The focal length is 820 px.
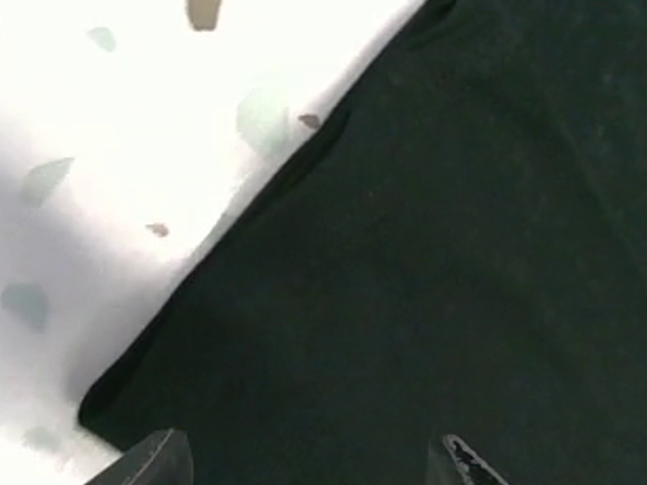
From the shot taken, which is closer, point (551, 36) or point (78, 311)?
point (78, 311)

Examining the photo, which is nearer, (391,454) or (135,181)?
(135,181)

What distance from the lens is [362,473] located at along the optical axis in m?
0.211

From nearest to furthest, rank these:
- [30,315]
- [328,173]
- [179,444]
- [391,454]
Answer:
1. [179,444]
2. [30,315]
3. [328,173]
4. [391,454]

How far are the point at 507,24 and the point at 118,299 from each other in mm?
115

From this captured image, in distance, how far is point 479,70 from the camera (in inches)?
8.06

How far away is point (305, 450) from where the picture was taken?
0.202 meters

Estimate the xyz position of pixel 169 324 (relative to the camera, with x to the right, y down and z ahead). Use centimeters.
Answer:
(-3.4, 1.8, 18.3)

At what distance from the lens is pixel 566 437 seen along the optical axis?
240mm

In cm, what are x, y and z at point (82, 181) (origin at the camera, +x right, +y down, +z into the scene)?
(-4.9, -1.2, 17.0)

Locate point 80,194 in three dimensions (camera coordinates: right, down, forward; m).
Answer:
(-0.049, -0.010, 0.170)

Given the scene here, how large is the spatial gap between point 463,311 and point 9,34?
0.410ft

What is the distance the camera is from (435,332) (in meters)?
0.213

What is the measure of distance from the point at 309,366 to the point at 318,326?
0.40 inches

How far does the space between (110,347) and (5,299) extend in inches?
0.94

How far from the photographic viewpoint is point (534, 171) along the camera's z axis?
0.712 feet

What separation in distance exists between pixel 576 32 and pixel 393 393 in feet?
0.345

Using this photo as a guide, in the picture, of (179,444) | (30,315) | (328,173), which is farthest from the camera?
(328,173)

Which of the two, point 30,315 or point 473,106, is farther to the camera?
point 473,106

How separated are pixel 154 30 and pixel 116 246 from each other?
1.77 inches

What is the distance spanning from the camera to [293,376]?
7.78 inches

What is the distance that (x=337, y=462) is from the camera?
0.207 m

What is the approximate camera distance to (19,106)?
162mm
